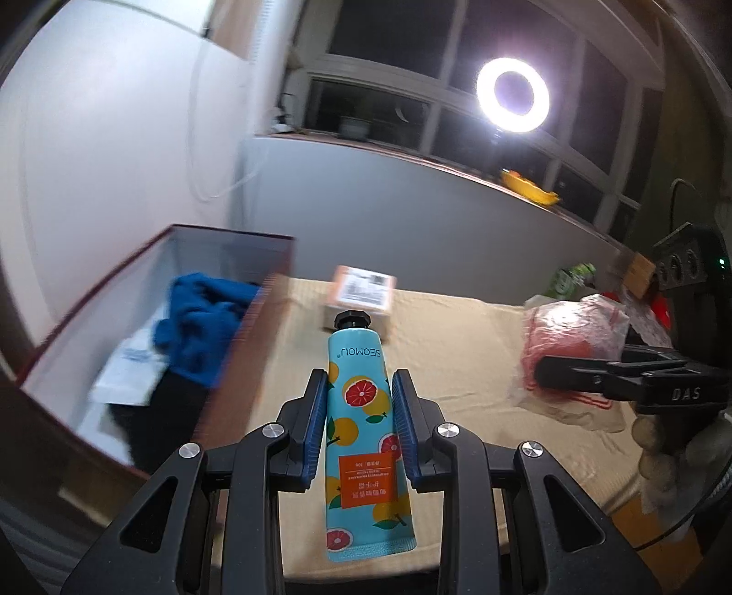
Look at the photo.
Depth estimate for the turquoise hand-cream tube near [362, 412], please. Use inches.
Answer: About 3.9in.
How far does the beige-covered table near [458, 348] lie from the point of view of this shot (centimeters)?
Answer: It's 38.1cm away.
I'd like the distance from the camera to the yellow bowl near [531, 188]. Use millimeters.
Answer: Estimated at 795mm.
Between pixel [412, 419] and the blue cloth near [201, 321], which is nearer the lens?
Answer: Pixel [412, 419], it seems.
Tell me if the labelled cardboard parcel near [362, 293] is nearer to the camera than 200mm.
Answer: no
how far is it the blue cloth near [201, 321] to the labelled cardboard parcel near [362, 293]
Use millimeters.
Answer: Around 206mm, point to point.
